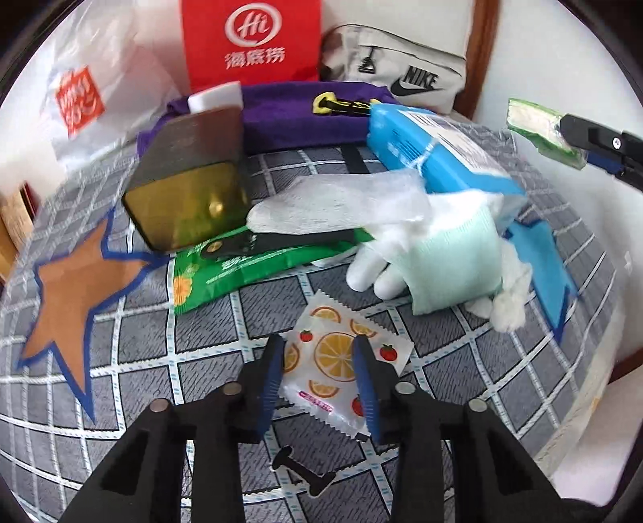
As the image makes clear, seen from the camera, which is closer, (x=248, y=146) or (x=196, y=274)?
(x=196, y=274)

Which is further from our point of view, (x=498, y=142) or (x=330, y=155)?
(x=498, y=142)

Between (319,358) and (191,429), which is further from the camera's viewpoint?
(319,358)

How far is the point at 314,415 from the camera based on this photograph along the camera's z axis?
0.106m

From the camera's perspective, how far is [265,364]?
0.304 ft

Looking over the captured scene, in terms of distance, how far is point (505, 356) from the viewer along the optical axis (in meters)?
0.125

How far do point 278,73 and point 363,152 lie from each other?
0.809 ft

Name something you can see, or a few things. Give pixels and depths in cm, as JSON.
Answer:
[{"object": "gold-ended dark box", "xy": [189, 189], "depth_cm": 12.1}, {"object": "mint cloth", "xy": [454, 262], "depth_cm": 12.5}, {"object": "purple towel", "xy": [297, 109], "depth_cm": 30.5}, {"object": "blue wipes pack", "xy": [438, 149], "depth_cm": 15.4}, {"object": "grey checked bedspread", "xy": [201, 354], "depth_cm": 11.6}, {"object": "green sachet", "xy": [241, 270], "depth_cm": 13.5}]

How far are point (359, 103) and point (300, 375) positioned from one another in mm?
374

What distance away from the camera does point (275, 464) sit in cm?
9.0

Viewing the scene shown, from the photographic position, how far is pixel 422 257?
0.418ft

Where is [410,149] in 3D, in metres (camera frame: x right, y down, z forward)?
(0.078, -0.110, 0.178)

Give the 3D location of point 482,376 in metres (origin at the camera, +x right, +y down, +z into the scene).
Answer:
(0.101, 0.059, 0.118)

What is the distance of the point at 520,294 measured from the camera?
0.433 feet

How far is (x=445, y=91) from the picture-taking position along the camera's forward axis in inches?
14.42

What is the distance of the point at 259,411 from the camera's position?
0.069m

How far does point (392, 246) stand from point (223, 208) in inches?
4.05

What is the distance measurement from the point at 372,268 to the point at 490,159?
0.163 m
